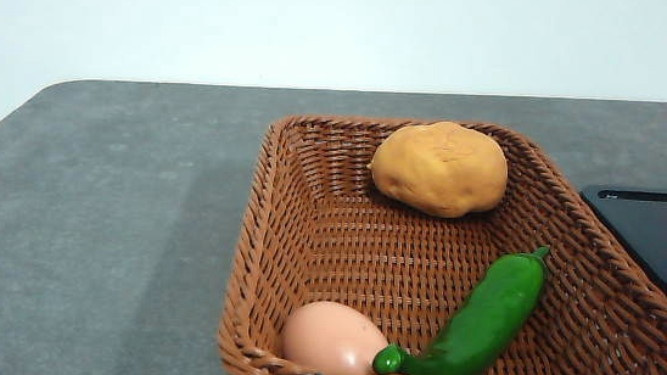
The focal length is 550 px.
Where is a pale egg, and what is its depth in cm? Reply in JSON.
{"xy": [332, 339], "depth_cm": 24.1}
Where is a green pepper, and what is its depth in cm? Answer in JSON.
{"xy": [478, 320], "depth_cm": 27.2}
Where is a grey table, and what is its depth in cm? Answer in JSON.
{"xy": [60, 284], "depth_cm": 34.2}
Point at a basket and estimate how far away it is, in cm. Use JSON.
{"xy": [290, 211], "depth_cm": 35.2}
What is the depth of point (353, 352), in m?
0.237
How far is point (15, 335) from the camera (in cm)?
30.2
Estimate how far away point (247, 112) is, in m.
0.626
